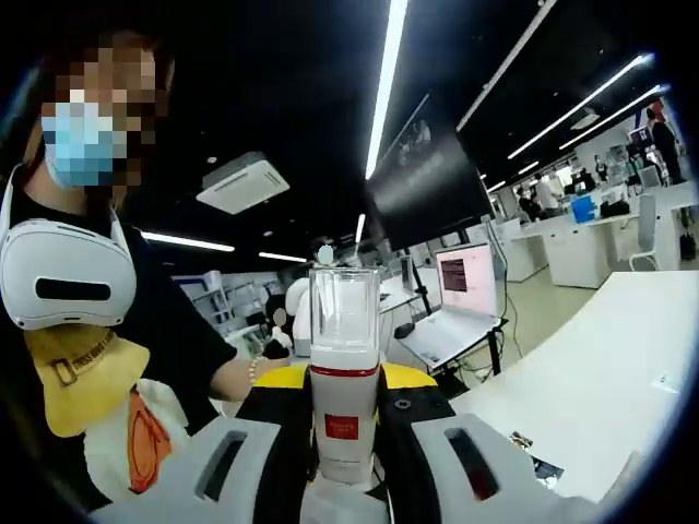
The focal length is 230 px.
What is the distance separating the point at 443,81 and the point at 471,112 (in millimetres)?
864

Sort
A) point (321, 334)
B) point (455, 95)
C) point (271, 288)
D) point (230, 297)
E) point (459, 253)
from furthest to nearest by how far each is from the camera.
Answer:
1. point (271, 288)
2. point (230, 297)
3. point (455, 95)
4. point (459, 253)
5. point (321, 334)

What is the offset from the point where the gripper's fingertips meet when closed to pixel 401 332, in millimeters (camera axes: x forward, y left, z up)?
(699, -202, -207)

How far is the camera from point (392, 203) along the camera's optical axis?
0.87 m

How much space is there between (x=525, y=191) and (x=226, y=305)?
23.833ft

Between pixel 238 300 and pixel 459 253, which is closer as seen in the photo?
pixel 459 253

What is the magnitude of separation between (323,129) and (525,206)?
403.7 cm

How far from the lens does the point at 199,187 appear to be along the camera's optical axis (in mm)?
2431

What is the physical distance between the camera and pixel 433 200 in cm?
62.0

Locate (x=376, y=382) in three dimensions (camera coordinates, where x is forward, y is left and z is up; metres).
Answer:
(0.091, -0.014, -0.053)

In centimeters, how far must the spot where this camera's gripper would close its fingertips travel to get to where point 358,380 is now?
4.0

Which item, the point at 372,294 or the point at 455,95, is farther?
the point at 455,95

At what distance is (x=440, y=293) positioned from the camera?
0.90 m

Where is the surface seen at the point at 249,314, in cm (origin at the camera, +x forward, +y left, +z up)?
(499.4, 222.2, -122.0)

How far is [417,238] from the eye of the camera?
30.38 inches

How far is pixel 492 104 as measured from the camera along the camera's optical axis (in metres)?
2.29

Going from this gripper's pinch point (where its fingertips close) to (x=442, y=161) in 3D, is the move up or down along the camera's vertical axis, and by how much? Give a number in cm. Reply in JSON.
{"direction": "up", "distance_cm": 31.8}

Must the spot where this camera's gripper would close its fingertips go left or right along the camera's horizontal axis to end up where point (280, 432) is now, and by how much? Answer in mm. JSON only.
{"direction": "left", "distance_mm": 31}

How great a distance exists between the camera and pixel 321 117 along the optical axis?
2173 mm

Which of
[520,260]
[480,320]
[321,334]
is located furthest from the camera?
[520,260]

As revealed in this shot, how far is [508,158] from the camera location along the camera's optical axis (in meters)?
4.07

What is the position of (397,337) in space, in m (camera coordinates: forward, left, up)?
(0.817, -0.195, -0.281)

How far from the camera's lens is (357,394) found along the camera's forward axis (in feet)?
0.29

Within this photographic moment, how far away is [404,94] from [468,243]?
239.2cm

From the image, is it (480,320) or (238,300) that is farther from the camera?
(238,300)

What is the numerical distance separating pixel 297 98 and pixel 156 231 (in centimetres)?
288.8

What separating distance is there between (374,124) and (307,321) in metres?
2.56
